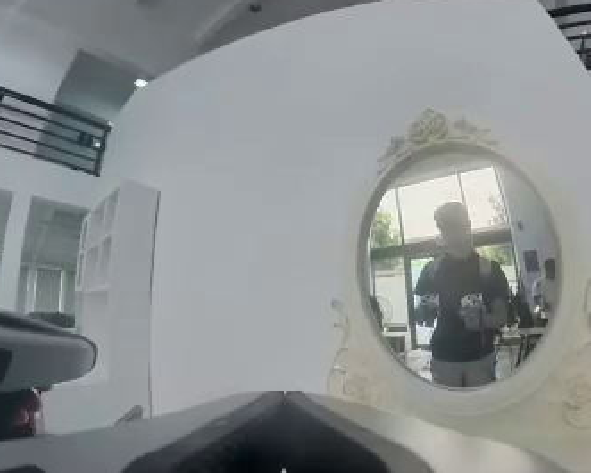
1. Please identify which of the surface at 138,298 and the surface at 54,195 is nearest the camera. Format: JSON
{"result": "surface at 138,298"}
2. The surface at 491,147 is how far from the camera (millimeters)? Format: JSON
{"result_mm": 533}
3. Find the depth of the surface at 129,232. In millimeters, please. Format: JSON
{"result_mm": 1422}
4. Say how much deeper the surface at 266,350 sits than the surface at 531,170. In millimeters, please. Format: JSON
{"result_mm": 340}
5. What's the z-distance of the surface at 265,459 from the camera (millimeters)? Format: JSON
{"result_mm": 83}
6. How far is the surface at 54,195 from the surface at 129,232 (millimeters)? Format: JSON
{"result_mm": 2488}
